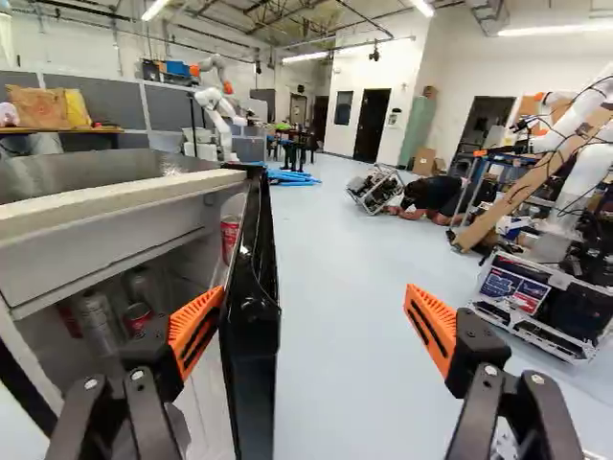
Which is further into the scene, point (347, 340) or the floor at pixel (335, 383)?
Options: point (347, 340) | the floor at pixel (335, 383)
point (347, 340)
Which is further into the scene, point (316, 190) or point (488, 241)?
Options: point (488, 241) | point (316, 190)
point (316, 190)
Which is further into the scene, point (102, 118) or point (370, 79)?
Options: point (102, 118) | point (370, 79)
point (370, 79)
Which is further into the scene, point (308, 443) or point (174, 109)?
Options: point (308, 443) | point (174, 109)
point (174, 109)
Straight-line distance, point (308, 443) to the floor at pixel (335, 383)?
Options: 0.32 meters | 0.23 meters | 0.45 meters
0.23 meters
